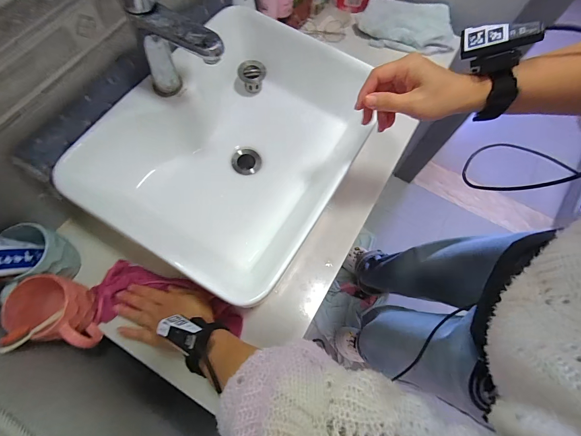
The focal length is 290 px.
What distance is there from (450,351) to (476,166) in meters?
1.107

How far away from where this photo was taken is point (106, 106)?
0.460 metres

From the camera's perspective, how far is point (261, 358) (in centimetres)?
28.5

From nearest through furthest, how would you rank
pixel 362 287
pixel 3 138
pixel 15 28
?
1. pixel 15 28
2. pixel 3 138
3. pixel 362 287

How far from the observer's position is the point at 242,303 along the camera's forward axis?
0.367 meters

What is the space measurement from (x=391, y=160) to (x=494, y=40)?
31.2 centimetres

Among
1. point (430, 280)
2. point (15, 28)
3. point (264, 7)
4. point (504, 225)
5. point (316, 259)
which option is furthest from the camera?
point (504, 225)

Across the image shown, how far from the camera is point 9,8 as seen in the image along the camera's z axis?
31.8 cm

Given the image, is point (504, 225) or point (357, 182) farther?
point (504, 225)

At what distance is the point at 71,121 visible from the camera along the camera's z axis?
0.424m

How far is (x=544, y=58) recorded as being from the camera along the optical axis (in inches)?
12.52

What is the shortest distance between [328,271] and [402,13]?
2.222 ft

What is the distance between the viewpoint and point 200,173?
1.891 feet

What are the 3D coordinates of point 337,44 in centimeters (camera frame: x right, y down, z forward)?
(11.8, -43.5, 74.6)

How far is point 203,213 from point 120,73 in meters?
0.262

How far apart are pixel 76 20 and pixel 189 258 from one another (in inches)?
14.18

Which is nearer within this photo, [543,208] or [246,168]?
[246,168]

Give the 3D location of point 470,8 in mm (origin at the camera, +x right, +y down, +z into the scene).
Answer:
(447, -521, 750)

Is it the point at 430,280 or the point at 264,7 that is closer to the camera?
the point at 264,7

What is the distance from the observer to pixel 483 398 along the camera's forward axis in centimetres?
38.6

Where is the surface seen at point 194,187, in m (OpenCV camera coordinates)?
(-0.187, -0.060, 0.565)

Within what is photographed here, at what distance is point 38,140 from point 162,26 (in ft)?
0.764

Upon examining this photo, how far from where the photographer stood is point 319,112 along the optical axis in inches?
23.99
